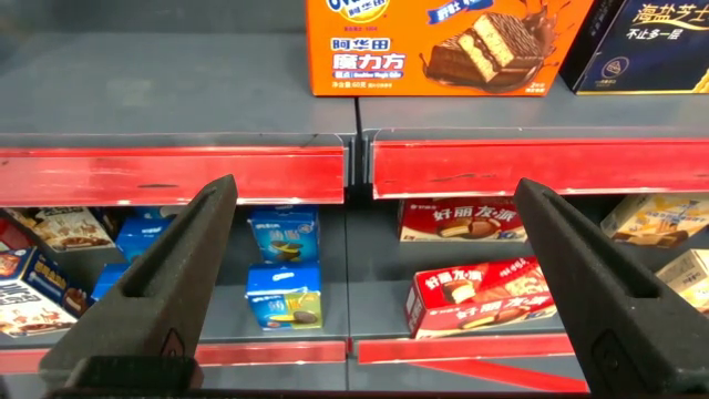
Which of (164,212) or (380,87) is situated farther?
(164,212)

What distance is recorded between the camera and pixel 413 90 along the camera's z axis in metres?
0.26

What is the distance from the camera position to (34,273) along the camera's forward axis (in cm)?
46.6

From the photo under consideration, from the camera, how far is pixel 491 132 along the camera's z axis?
0.801ft

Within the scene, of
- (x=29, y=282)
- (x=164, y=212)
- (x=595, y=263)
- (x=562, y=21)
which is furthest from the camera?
(x=164, y=212)

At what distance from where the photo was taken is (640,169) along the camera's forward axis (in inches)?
9.95

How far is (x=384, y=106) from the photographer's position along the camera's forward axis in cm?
25.9

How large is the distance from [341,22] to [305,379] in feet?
1.76

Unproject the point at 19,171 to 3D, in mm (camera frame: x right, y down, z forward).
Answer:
(-215, -18, 231)

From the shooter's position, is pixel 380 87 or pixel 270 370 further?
pixel 270 370

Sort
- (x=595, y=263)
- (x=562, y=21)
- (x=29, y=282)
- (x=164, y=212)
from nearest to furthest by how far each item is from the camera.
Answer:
(x=595, y=263) → (x=562, y=21) → (x=29, y=282) → (x=164, y=212)

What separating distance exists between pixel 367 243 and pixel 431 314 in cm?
20.2

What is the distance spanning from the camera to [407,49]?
0.24 metres

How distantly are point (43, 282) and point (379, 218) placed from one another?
1.678ft

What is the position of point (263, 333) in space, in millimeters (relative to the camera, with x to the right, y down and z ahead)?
(-139, 207, 559)

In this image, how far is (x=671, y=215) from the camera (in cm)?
58.8

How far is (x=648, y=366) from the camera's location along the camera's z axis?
67 mm

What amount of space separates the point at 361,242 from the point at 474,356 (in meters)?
0.26

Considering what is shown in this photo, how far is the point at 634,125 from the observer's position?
246 mm

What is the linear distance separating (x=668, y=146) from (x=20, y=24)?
0.54 meters

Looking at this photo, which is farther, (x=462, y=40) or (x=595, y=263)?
(x=462, y=40)

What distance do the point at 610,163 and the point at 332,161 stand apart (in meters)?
0.19

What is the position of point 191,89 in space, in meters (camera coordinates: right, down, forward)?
(-0.123, -0.083, 0.273)
